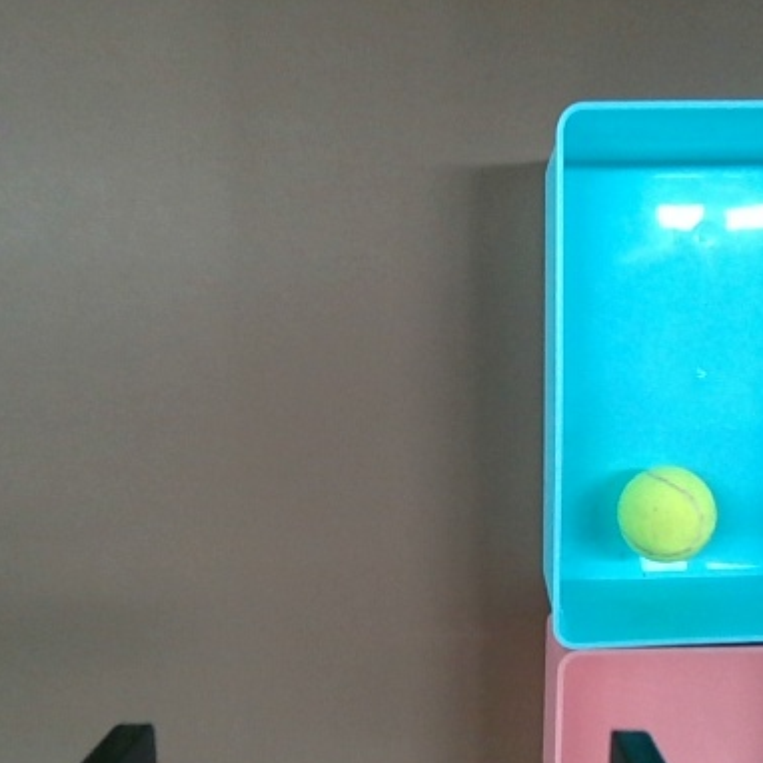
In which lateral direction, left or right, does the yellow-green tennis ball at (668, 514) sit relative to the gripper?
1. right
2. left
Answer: 1.
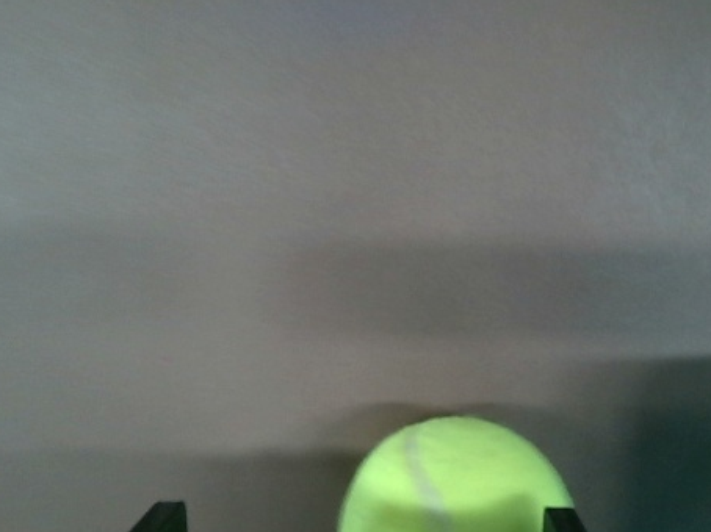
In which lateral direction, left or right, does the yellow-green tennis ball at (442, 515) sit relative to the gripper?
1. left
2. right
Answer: 2.
